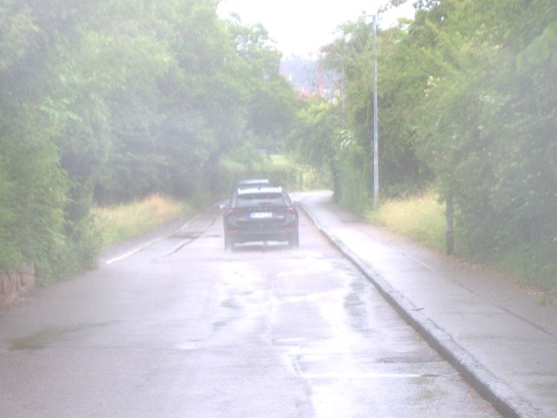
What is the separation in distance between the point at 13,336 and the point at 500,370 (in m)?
8.67

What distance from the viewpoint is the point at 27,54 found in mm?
23111

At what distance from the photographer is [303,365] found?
21.9 meters

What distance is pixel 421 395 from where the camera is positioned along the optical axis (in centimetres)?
1855

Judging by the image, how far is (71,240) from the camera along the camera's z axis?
3776 centimetres

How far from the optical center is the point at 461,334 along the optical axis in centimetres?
2390

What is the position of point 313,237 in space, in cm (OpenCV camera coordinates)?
(81, 66, 5592)

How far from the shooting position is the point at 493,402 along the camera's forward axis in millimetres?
17779

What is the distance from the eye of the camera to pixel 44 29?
22989 mm

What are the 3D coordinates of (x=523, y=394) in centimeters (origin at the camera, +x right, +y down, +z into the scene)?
(170, 128, 1683)

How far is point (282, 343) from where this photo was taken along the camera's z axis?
83.4 feet

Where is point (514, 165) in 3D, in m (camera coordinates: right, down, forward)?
(3.14, -0.58, 32.24)

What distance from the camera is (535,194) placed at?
31607 mm
